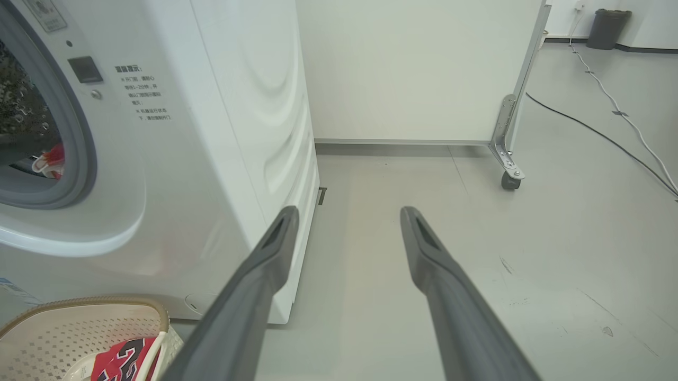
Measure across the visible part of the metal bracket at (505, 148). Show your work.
Physical size: about 20.8 cm
Edges: (501, 105), (508, 174)
Size in the image = sqrt((508 - 501)^2 + (174 - 105)^2) = 69 px
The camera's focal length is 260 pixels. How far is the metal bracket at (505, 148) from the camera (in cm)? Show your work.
Distance from the camera = focal length * physical size / size in the image = 260 * 20.8 / 69 = 78.4 cm
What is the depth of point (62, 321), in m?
0.393
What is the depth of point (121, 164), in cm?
26.5
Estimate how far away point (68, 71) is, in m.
0.205
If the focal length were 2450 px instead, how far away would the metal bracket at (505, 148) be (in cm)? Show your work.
Distance from the camera = focal length * physical size / size in the image = 2450 * 20.8 / 69 = 738.6 cm
